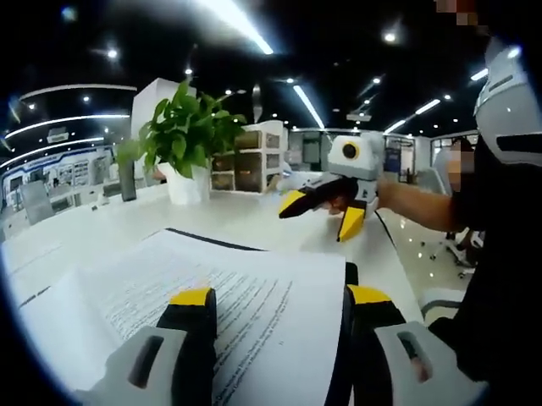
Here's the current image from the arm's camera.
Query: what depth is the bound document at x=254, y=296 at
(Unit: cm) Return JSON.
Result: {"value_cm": 13.9}
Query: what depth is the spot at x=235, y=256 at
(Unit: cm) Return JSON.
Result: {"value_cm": 20.6}
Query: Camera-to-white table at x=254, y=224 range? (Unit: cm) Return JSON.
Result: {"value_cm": 32.2}
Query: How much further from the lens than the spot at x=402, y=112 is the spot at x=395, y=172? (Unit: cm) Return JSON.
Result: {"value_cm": 121.6}
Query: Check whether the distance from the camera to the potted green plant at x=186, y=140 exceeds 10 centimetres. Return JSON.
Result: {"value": true}
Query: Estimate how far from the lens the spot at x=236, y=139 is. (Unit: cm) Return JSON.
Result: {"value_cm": 54.1}
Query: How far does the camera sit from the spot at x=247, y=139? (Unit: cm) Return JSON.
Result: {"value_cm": 54.5}
